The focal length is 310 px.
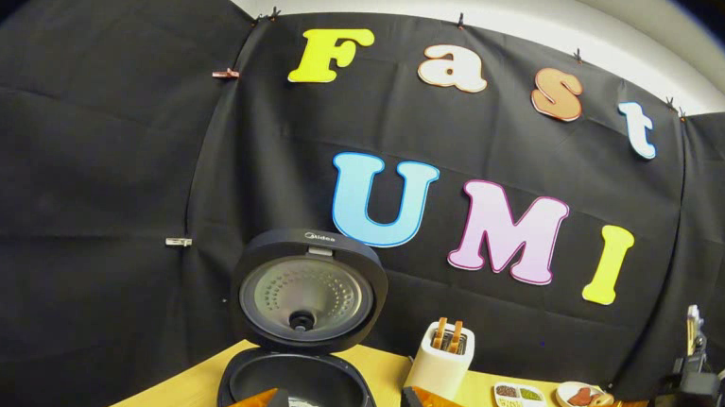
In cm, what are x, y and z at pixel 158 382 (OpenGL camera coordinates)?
(-78.2, -72.1, -76.3)

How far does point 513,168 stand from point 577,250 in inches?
14.62

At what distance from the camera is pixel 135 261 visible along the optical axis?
2.536 ft

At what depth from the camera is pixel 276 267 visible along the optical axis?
405 millimetres

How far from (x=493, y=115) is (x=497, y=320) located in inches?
30.12

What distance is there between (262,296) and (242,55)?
119.8 centimetres

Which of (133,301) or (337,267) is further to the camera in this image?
(133,301)

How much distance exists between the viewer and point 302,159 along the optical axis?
3.416 feet

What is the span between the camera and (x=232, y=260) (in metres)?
1.024

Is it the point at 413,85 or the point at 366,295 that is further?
the point at 413,85

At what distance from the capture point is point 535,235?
2.811 feet

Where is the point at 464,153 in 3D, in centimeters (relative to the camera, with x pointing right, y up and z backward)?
(32.4, 19.2, -93.7)

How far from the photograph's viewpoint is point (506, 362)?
81.2cm

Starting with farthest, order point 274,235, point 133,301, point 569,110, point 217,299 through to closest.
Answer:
point 217,299, point 569,110, point 133,301, point 274,235

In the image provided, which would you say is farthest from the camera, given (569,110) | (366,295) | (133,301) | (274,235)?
(569,110)

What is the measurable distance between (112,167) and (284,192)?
597mm

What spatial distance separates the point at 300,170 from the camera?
1041mm

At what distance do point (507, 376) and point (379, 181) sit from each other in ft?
2.866

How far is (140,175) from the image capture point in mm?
783

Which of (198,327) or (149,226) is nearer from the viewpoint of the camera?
(149,226)

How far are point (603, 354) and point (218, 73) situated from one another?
1.895 metres

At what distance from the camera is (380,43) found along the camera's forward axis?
3.400 feet

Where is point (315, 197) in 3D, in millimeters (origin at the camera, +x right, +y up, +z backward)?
(-157, 24, -1018)
